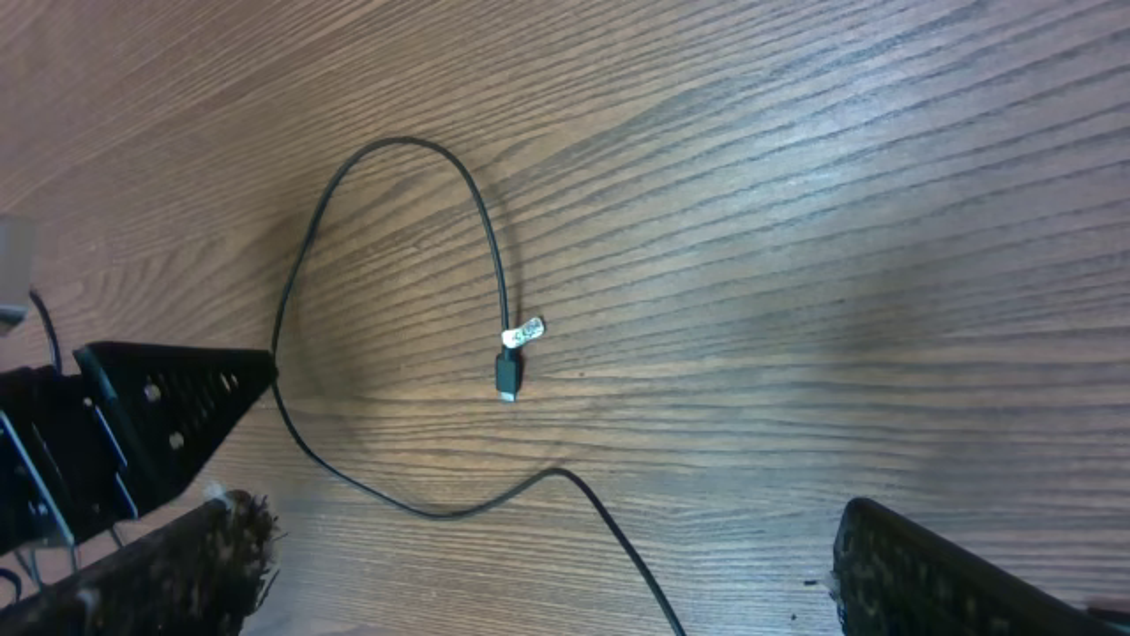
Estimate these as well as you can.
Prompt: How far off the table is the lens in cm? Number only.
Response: 26.2

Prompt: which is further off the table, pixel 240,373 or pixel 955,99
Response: pixel 240,373

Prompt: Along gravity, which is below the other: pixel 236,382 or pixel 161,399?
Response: pixel 236,382

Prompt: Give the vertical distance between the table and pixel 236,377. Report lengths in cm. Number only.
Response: 9.2

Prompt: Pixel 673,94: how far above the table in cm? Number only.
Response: 0.0

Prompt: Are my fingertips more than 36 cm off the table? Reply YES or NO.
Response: NO

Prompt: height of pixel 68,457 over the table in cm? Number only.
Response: 16.3

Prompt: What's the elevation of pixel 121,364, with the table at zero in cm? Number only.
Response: 14.2

